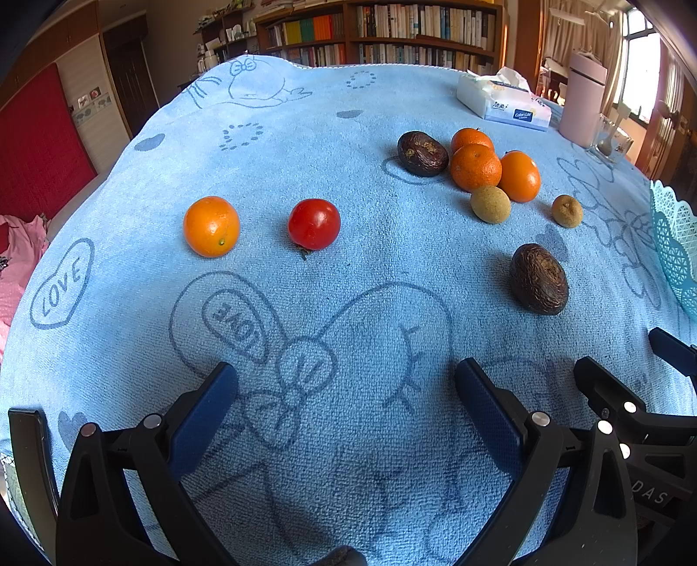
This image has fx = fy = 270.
Between point (393, 493) and point (369, 465), how far is it? Answer in m.
Answer:
The direct distance between point (369, 465) and point (393, 493) works out to 0.015 metres.
distance from camera to point (245, 482)? Answer in m.
Answer:
In camera coordinates, point (245, 482) has a depth of 0.079 metres.
Tell me the distance from the viewpoint to point (239, 261). Answer in m.
Answer:
The range from the camera to point (239, 261) is 0.149 metres.
What's the as-the-crow-flies distance from point (245, 482) to point (473, 342)? Answer in m.
Answer:
The actual distance between point (245, 482) and point (473, 342) is close to 0.117 metres.
